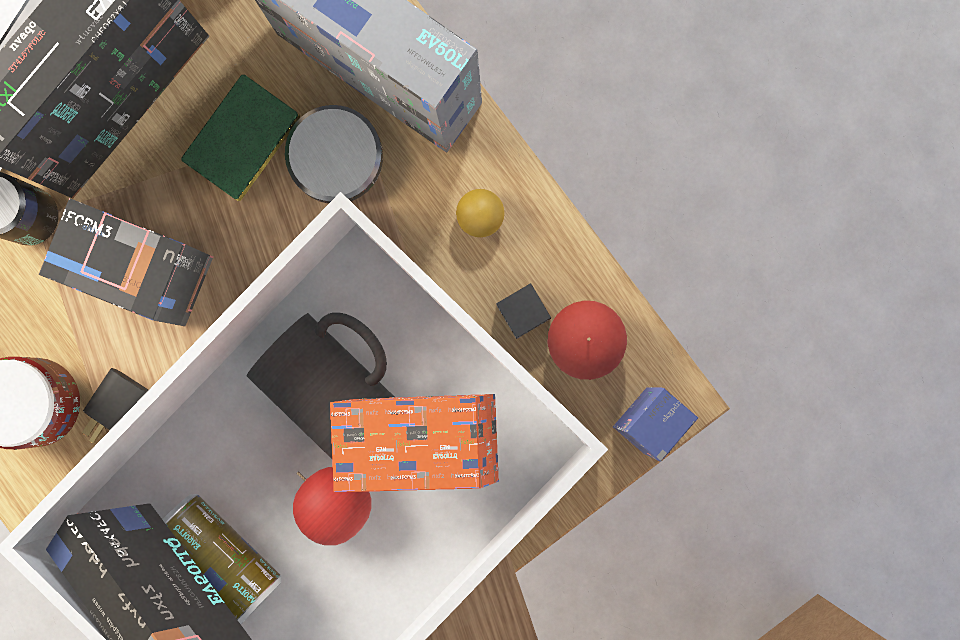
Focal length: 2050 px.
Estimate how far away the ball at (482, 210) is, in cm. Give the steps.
True span ≈ 4.2 cm
Endpoints: (463, 230), (497, 196)
Span in the image = √((497 - 463)² + (230 - 196)²) = 48 px
Depth = focal length · true span / span in the image = 2050 · 4.2 / 48 = 179.4 cm
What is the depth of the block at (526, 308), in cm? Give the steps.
True span ≈ 3.5 cm
Endpoints: (506, 321), (540, 301)
Span in the image = √((540 - 506)² + (321 - 301)²) = 39 px
Depth = focal length · true span / span in the image = 2050 · 3.5 / 39 = 184.0 cm
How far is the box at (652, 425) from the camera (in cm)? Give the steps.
True span ≈ 4.9 cm
Endpoints: (635, 446), (675, 399)
Span in the image = √((675 - 635)² + (446 - 399)²) = 62 px
Depth = focal length · true span / span in the image = 2050 · 4.9 / 62 = 162.0 cm
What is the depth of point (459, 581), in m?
1.715
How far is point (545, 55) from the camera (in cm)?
264.9
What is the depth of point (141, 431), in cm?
173.9
